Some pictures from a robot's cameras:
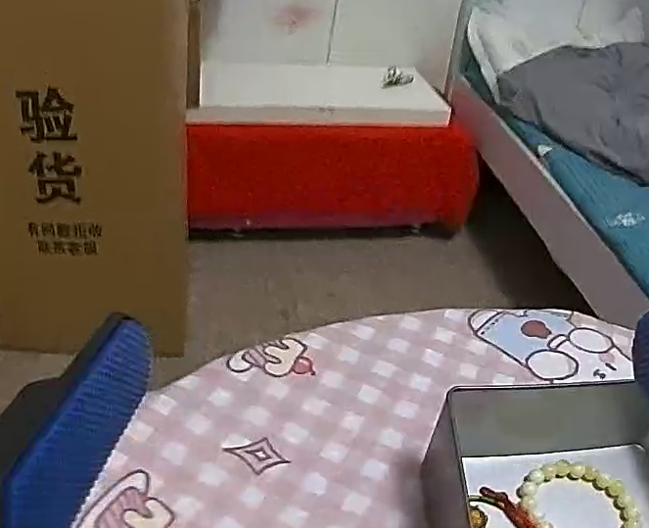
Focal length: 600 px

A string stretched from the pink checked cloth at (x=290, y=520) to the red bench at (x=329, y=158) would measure 1225 millimetres.
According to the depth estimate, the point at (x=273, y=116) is 1422 millimetres from the camera.
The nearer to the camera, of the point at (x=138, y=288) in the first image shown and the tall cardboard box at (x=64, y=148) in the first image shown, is the tall cardboard box at (x=64, y=148) in the first image shown.
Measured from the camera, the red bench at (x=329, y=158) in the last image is 1453 millimetres away.
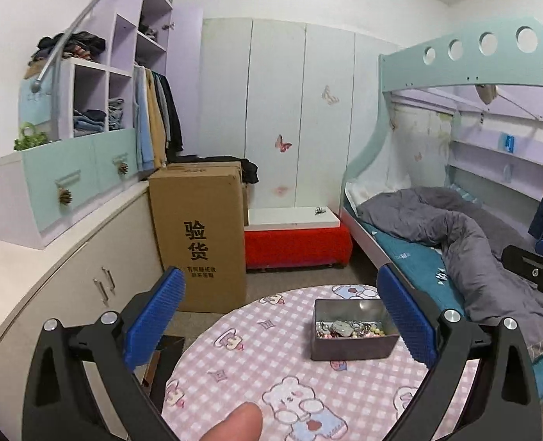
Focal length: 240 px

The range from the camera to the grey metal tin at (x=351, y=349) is 324 millimetres.
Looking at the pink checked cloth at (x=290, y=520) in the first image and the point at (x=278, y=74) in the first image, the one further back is the point at (x=278, y=74) in the first image.
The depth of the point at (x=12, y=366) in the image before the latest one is 1175 millimetres.
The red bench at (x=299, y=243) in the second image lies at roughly 1620 millimetres from the camera.
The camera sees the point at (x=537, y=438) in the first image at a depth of 316 millimetres.
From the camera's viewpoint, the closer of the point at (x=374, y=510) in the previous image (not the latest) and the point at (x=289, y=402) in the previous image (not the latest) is the point at (x=374, y=510) in the previous image (not the latest).
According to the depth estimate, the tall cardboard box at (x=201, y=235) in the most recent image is 1153 millimetres from the camera.
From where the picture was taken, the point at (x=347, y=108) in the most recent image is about 1621 millimetres away.
